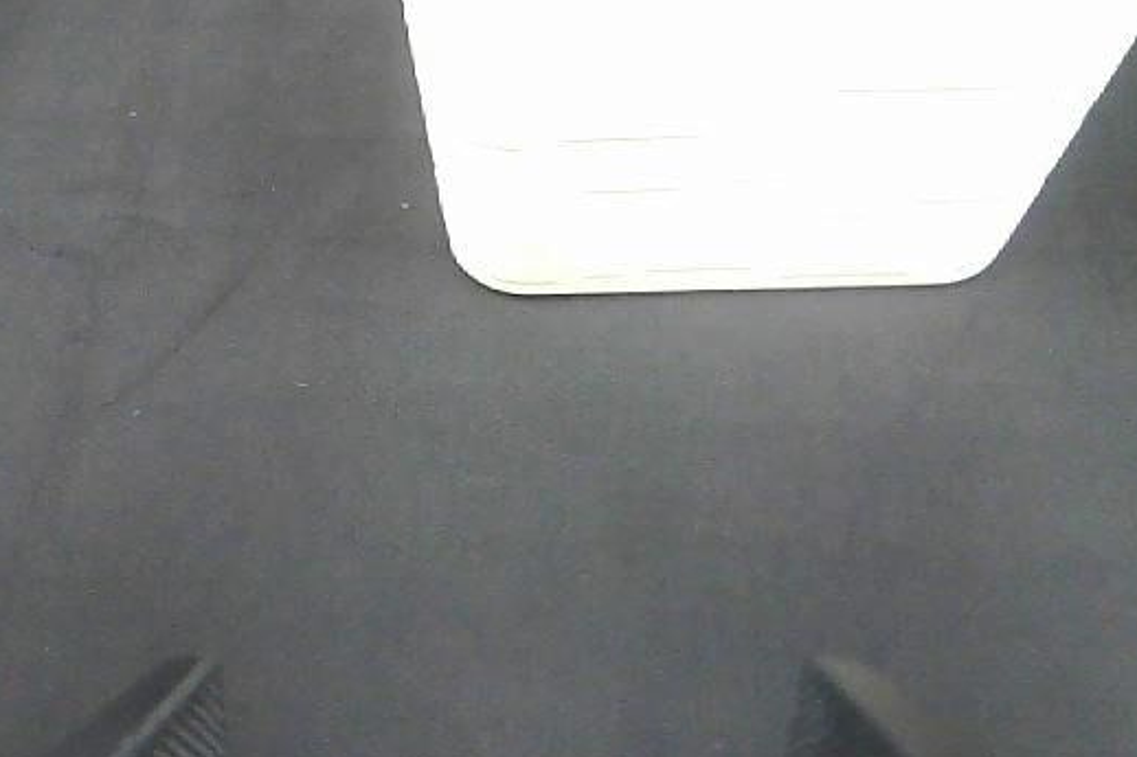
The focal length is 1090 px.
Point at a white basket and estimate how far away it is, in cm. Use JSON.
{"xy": [771, 137], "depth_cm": 35.1}
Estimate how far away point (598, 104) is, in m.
0.338
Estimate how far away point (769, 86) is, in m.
0.332
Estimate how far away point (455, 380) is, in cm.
40.5
